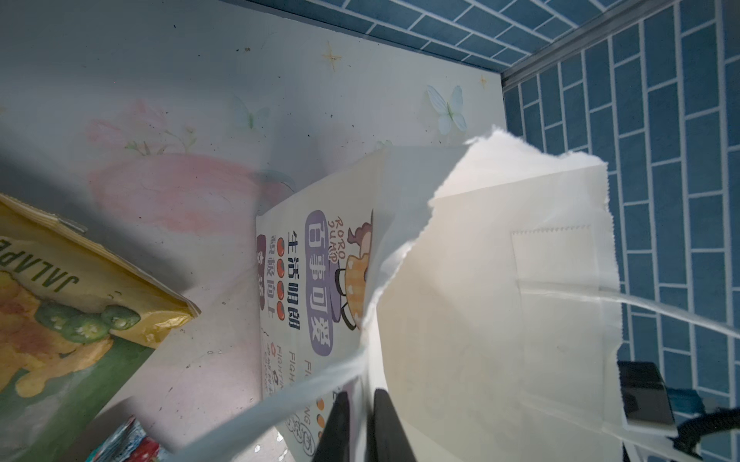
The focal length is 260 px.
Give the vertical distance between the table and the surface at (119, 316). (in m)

It's 0.058 meters up.

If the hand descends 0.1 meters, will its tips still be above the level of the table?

yes

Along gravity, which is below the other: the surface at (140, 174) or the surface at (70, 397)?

It's the surface at (140, 174).

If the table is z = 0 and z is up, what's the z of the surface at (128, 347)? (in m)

Its height is 0.051 meters.

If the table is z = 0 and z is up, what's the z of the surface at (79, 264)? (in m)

It's 0.053 meters up.

